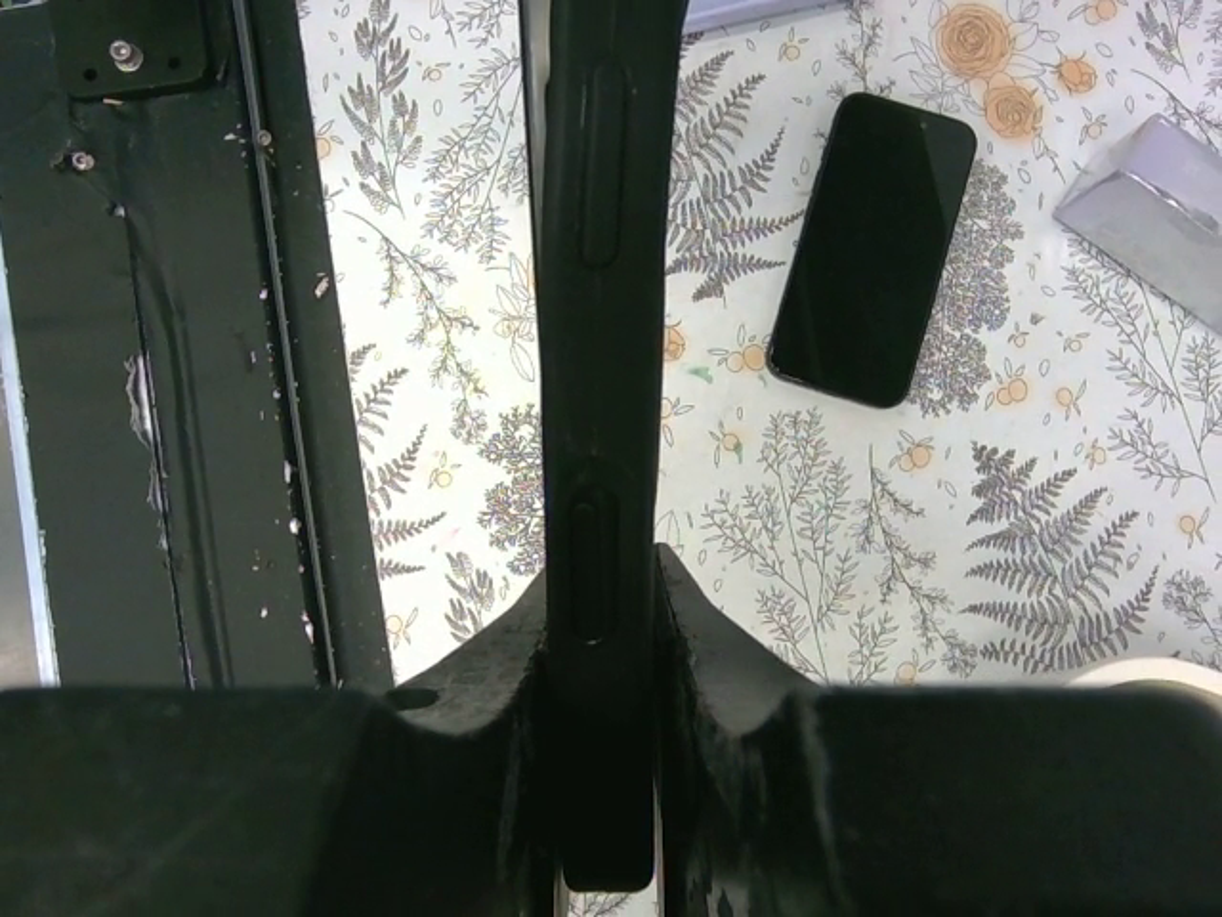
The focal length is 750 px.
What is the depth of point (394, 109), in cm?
36.7
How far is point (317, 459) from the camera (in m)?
0.362
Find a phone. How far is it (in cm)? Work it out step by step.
Pixel: (860, 297)
Edges: (832, 392), (912, 107)
Size in pixels = sqrt((912 - 832)^2 + (392 - 107)^2) = 296 px
Real size: about 14.7 cm
Depth = focal length * real size / size in pixels = 750 * 14.7 / 296 = 37.2 cm
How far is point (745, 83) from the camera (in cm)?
37.2
